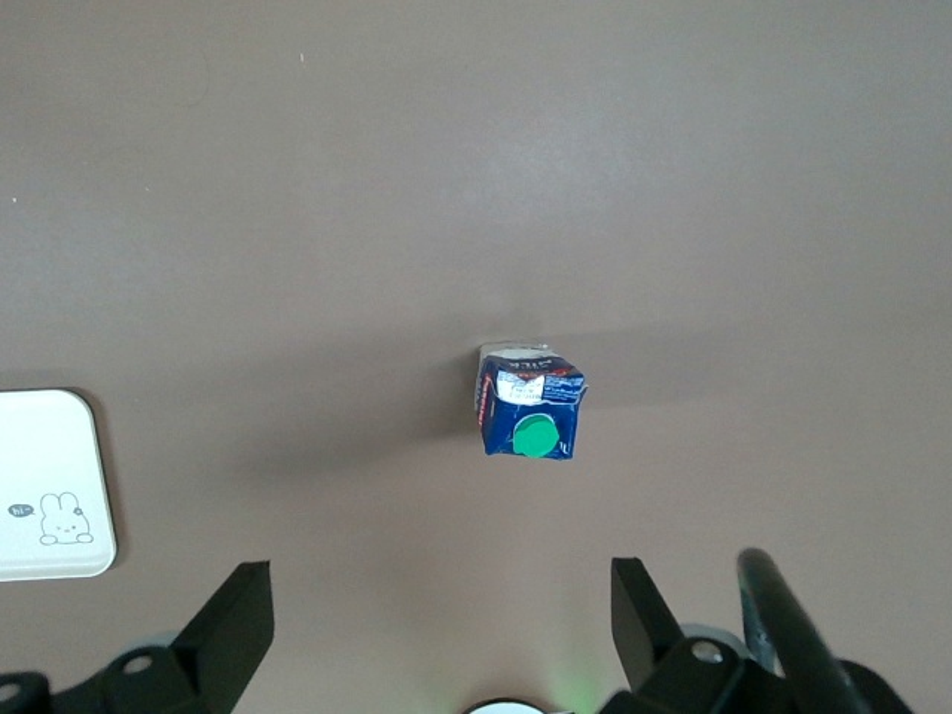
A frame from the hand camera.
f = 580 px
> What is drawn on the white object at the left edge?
It has a simple line drawing of a bunny with a small dark speech bubble beside it.
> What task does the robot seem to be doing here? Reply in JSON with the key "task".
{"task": "reaching toward a small blue carton, probably to pick it up"}
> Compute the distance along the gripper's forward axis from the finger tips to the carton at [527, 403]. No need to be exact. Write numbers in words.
Ten inches.
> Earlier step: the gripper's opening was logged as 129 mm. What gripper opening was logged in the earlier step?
The gripper's opening was logged as 129 mm.
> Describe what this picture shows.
An open black gripper faces a small blue carton with a green cap on a plain greyish-brown surface, with a white rounded object partly in view at the left.
